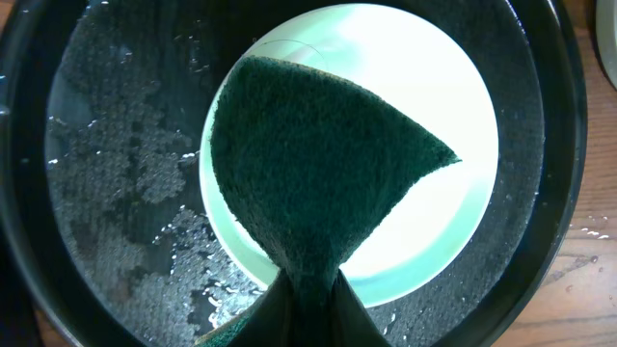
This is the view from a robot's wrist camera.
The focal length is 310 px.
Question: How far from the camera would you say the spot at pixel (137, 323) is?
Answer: 20.1 cm or so.

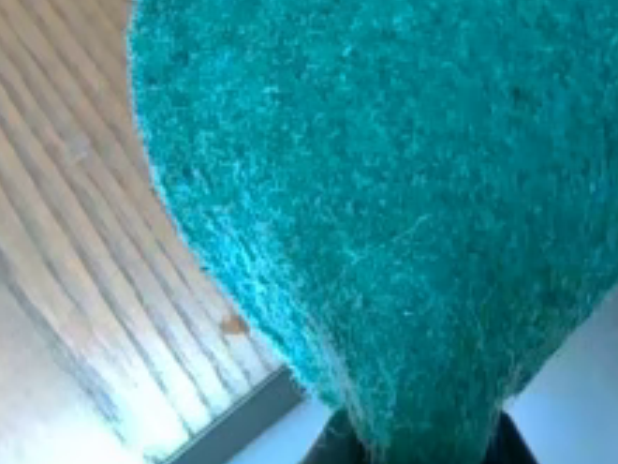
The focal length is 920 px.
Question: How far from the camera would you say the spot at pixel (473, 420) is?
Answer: 8.0 cm or so.

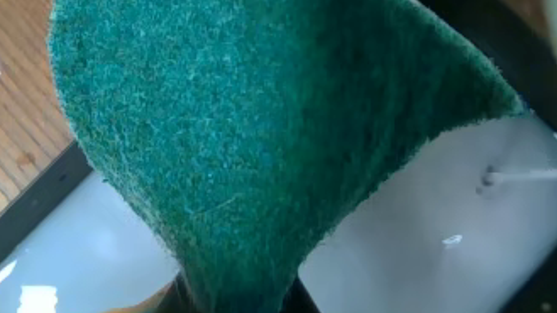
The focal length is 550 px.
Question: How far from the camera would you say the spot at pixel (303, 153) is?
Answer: 7.6 cm or so.

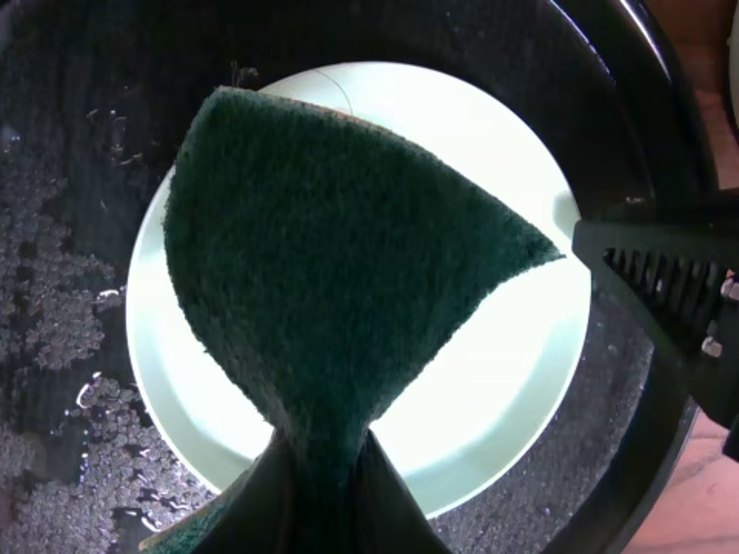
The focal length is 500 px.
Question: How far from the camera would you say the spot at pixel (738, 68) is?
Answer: 24.3 cm or so.

